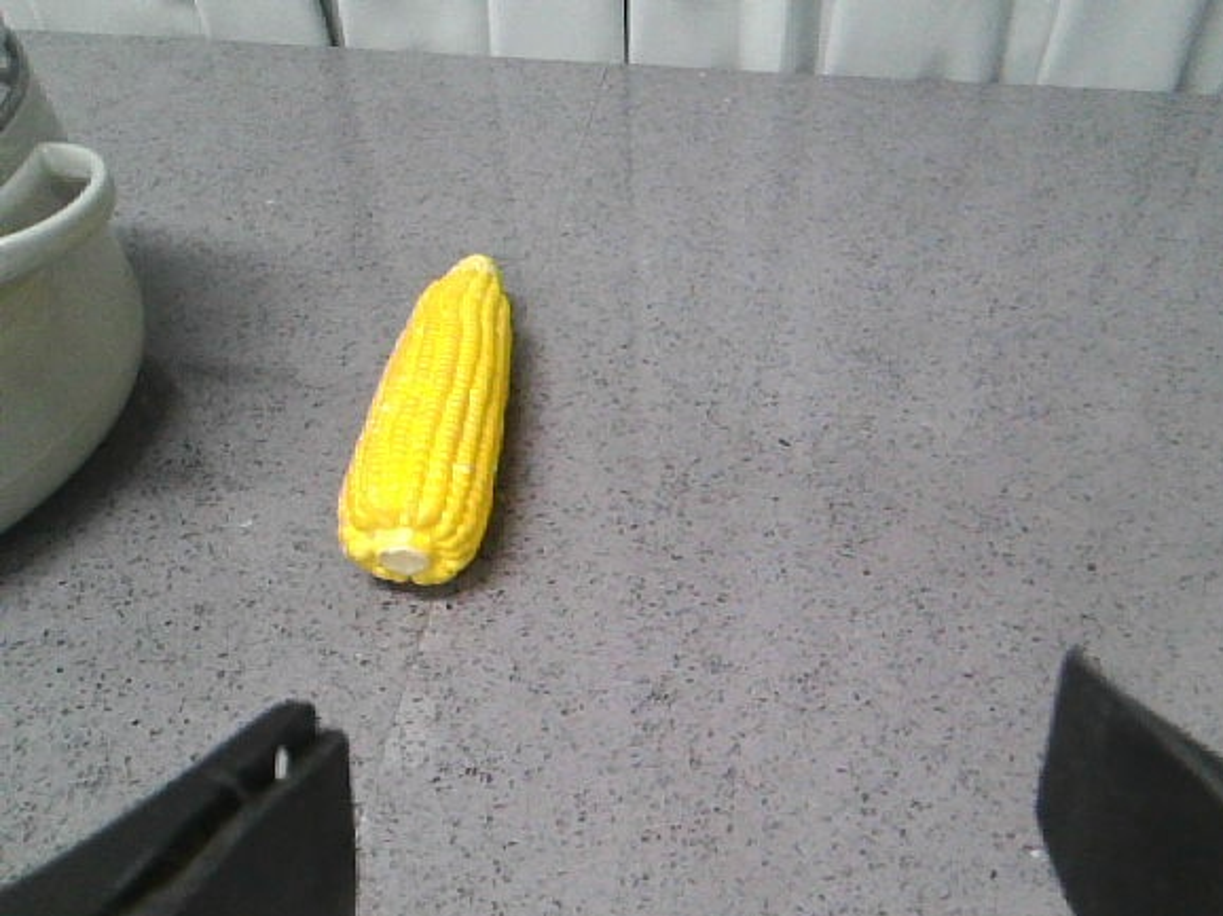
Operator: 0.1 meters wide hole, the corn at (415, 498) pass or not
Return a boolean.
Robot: True
